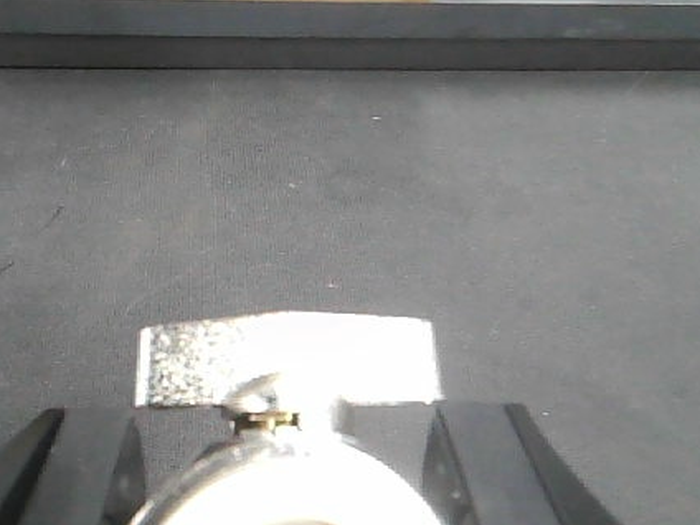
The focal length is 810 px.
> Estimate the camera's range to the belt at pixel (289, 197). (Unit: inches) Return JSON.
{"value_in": 27.3}
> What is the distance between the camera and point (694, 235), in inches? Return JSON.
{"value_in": 28.0}
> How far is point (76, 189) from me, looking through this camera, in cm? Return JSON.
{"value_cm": 67.2}
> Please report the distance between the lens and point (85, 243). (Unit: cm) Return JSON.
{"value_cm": 63.0}
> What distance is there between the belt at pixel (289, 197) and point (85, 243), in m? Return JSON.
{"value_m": 0.175}
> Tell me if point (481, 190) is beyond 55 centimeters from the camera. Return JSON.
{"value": true}
